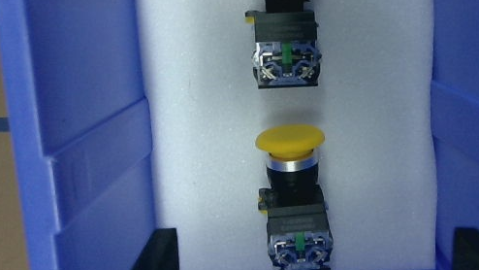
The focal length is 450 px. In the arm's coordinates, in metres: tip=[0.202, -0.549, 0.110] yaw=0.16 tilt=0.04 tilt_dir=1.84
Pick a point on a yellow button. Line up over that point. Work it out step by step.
Yellow button: pixel (285, 142)
Where the gripper would land: (309, 168)
Gap right in the picture ≈ -0.013 m
Gap up in the picture ≈ 0.015 m
Picture right, in the arm's axes = (cos(yaw), sin(yaw)) = (cos(0.16), sin(0.16)) = (0.987, 0.159)
Picture up, in the arm's axes = (-sin(yaw), cos(yaw)) = (-0.159, 0.987)
Move = gap right × picture right + gap up × picture up = -0.013 × (0.987, 0.159) + 0.015 × (-0.159, 0.987) = (-0.015, 0.013) m
Target = tip + move = (0.202, -0.549) + (-0.015, 0.013) = (0.187, -0.536) m
Distance to move = √((-0.015)² + 0.013²) = 0.01985 m
Lined up to begin with (within 0.02 m)? 0.01985 < 0.02, so yes
